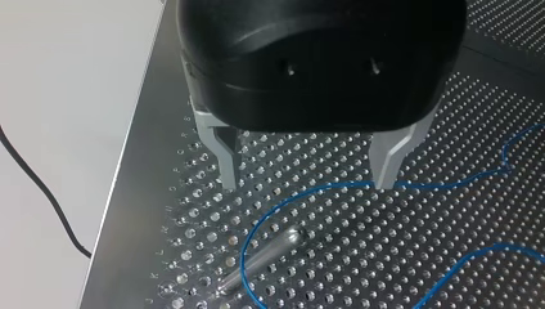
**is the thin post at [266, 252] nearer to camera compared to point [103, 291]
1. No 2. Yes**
2. Yes

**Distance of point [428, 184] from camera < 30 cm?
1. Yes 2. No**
2. No

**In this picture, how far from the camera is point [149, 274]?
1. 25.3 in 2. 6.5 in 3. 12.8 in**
3. 12.8 in

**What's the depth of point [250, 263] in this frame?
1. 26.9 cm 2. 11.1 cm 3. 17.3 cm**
1. 26.9 cm

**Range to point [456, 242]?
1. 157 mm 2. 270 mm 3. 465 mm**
3. 465 mm

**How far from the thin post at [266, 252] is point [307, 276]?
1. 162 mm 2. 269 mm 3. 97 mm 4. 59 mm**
1. 162 mm

